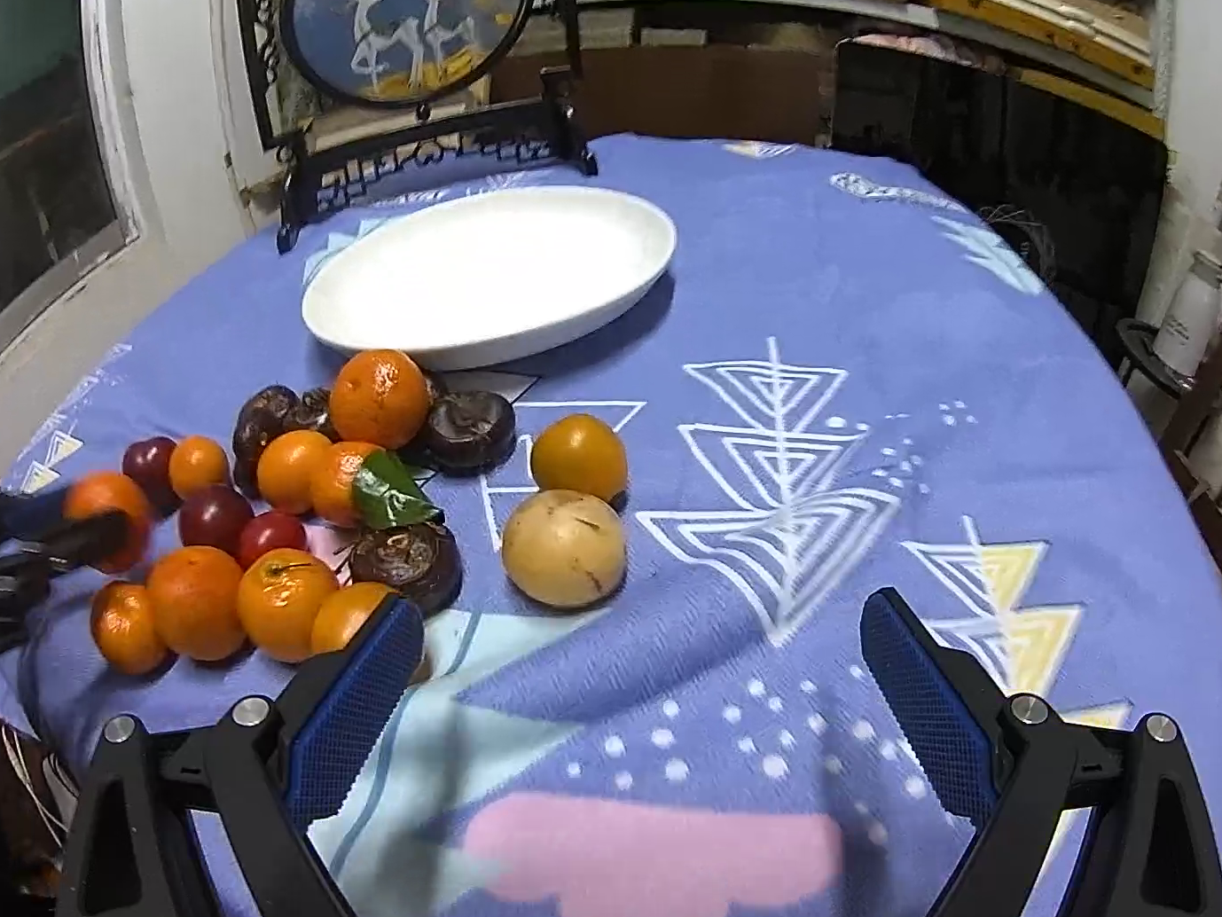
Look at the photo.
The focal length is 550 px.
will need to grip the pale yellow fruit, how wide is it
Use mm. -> 43
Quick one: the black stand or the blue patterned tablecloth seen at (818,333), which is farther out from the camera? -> black stand
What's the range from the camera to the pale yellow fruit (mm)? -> 170
